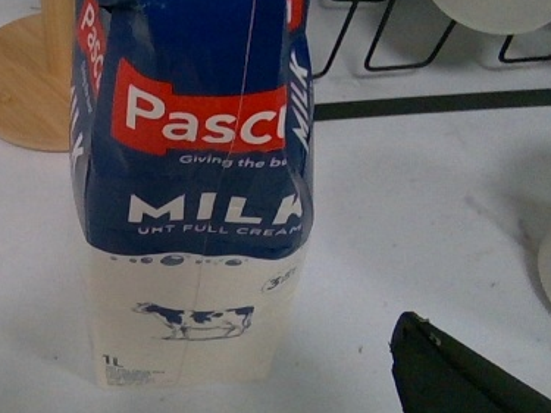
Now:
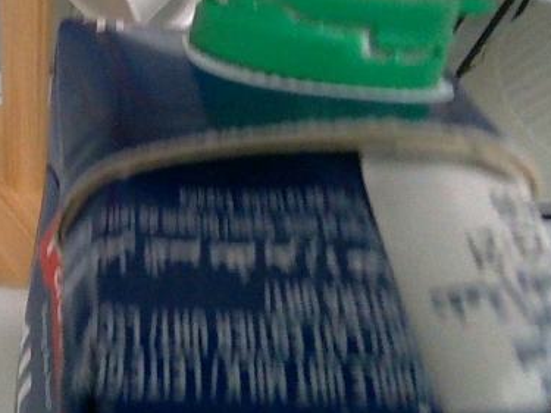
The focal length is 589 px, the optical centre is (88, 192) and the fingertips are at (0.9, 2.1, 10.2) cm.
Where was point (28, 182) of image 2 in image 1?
[66, 66]
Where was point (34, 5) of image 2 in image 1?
out of view
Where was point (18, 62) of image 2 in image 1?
out of view
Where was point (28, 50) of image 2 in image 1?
out of view
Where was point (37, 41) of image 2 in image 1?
out of view
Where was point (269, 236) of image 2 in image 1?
out of view
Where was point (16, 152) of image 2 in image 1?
[55, 38]
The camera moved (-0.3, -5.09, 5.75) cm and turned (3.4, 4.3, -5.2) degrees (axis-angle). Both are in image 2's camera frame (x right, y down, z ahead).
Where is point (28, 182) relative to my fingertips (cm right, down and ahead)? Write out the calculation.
In image 1: (66, 66)
Lens distortion: small
Corrected for the turn = (66, 66) rotated by (-3.4, -4.3, 5.2) degrees = (32, 98)
Parallax in y = 98 − 182 = -84 px
Pixels from centre = 98 − 192 = -94 px
Depth = (focal length × move down − pixels from centre × move ahead) / parallax = (589 × (-5.09) − (-94) × 5.75) / (-84) = (-2998.01 − (-540.5)) / (-84) = -2457.51 / (-84) = 29.3 cm
Right of the camera = (x − centre x) × depth / focal length = (28 − 88) × 29.3 / 589 = -3.0 cm
Down from the camera = (y − centre y) × depth / focal length = (182 − 192) × 29.3 / 589 = -0.5 cm
Offset = (right, down, depth) − fingertips = (-3.0, -0.5, 29.3) − (0.9, 2.1, 10.2) = (-3.9, -2.6, 19.1) cm
Would closing now pinch that exact spot? no
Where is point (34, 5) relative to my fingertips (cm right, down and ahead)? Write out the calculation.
In image 1: out of view, so can't triangulate
Estimated depth ≈ 22.3 cm
Right of the camera = (x − centre x) × depth / focal length = (34 − 88) × 22.3 / 589 = -2.0 cm
Down from the camera = (y − centre y) × depth / focal length = (5 − 192) × 22.3 / 589 = -7.1 cm
Offset = (right, down, depth) − fingertips = (-2.0, -7.1, 22.3) − (0.9, 2.1, 10.2) = (-2.9, -9.2, 12.1) cm
Would closing now pinch that exact spot? no
